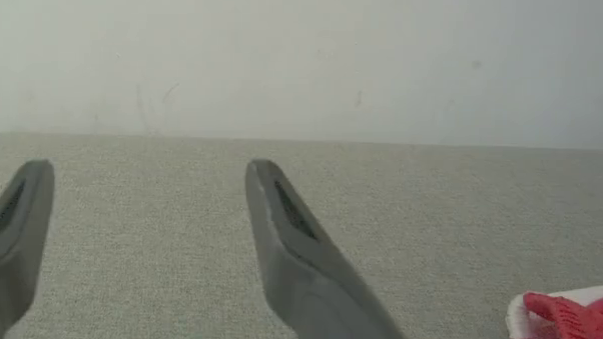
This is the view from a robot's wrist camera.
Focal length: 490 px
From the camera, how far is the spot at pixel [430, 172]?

approximately 0.449 m

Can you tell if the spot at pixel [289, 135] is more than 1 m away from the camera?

no

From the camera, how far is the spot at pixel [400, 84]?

approximately 0.631 m

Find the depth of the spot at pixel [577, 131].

approximately 0.708 m

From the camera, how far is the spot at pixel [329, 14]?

approximately 0.567 m

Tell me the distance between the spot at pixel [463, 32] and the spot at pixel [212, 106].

approximately 0.297 m

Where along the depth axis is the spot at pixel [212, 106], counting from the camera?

approximately 0.607 m

